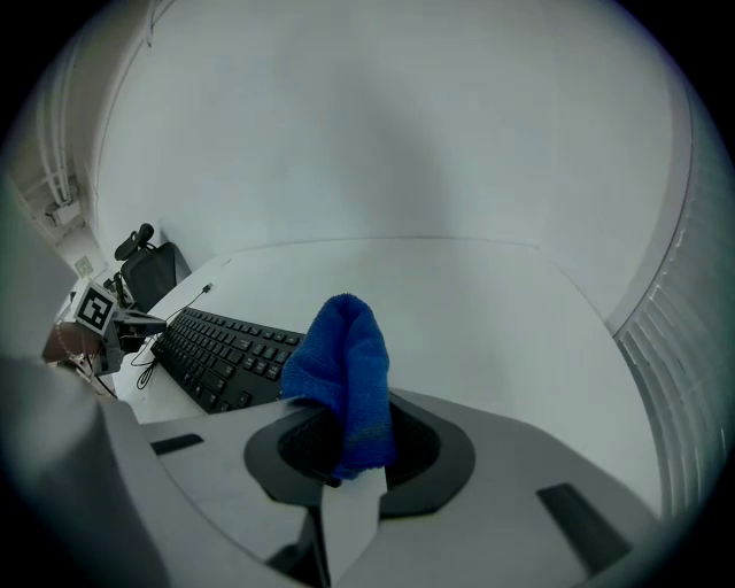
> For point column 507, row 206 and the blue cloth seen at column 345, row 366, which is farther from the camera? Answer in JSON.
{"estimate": "point column 507, row 206"}
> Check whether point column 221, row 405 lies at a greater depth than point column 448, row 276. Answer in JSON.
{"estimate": false}
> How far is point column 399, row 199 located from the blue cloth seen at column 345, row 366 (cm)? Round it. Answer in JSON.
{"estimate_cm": 41}
